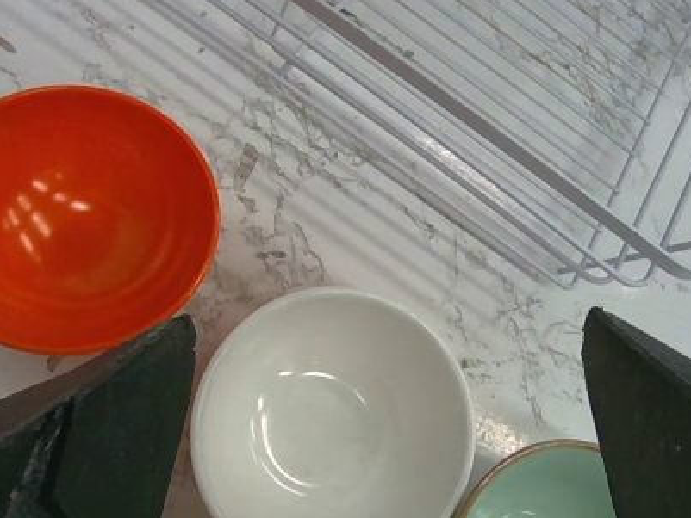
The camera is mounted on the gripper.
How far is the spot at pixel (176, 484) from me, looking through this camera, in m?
Roughly 0.306 meters.

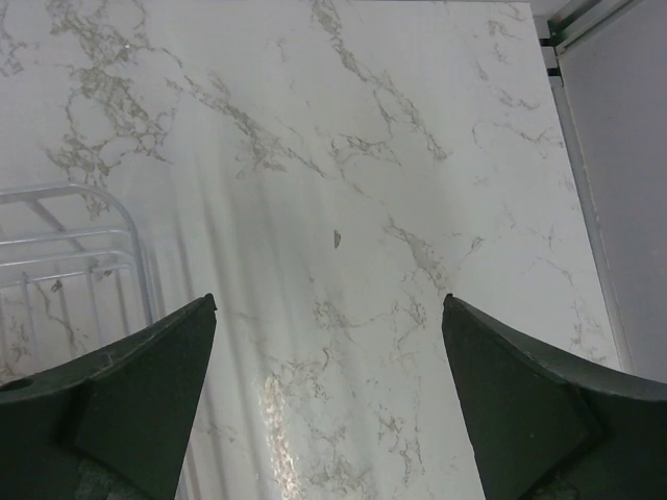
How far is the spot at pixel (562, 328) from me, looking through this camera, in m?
Roughly 0.325 meters.

